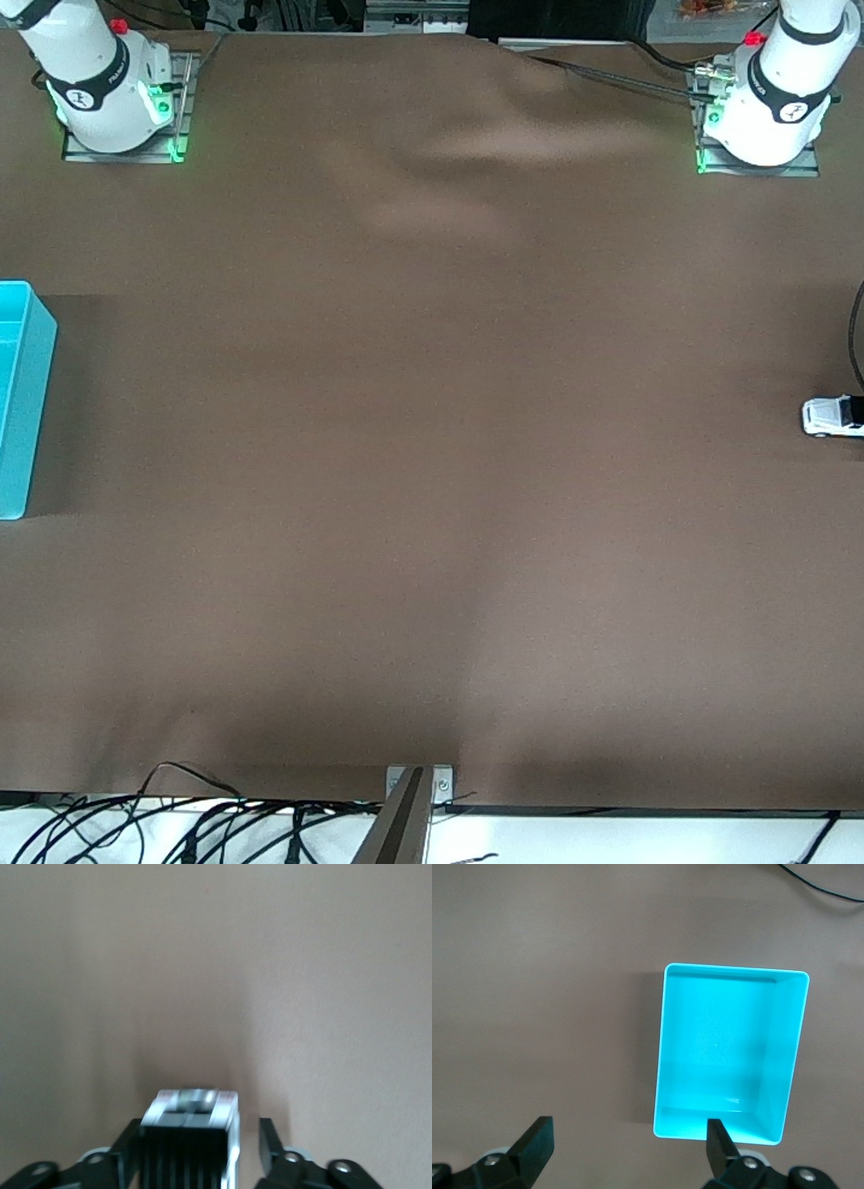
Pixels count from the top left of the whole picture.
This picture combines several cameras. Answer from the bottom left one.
Prompt: How far is the black ribbed roof located at (187,1155) from my fingertips? A rough figure will do.
Response: 4 cm

